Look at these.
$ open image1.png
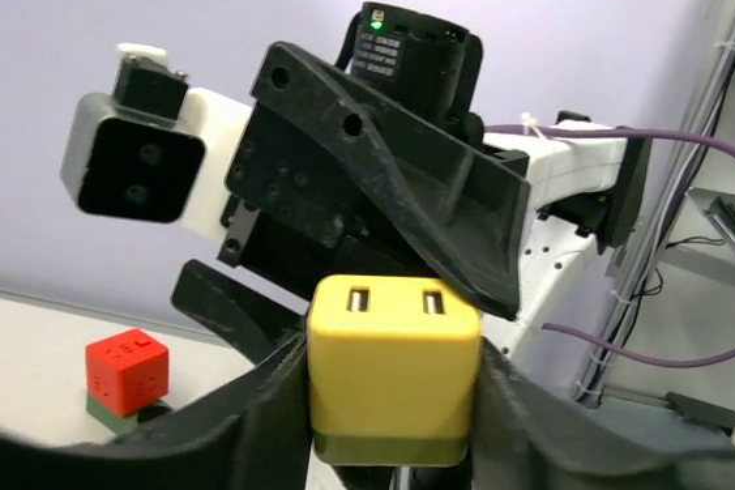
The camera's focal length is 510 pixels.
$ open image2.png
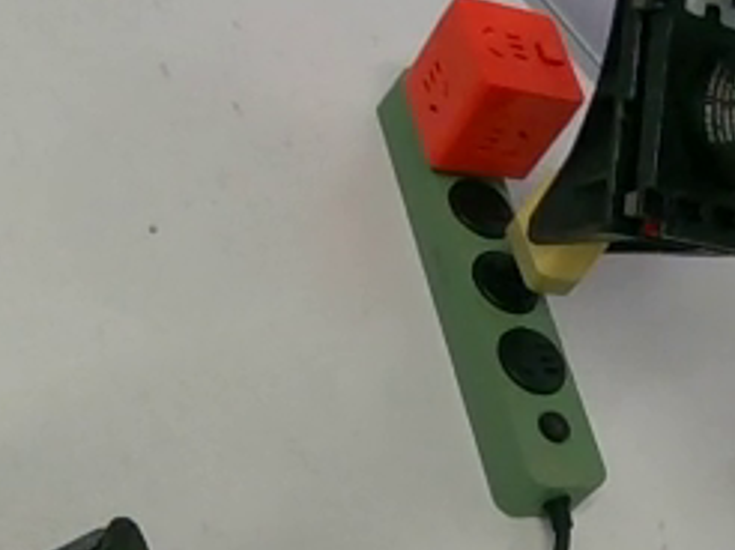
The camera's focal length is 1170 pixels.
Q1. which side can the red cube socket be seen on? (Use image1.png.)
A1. Left

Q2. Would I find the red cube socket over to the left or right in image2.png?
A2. Right

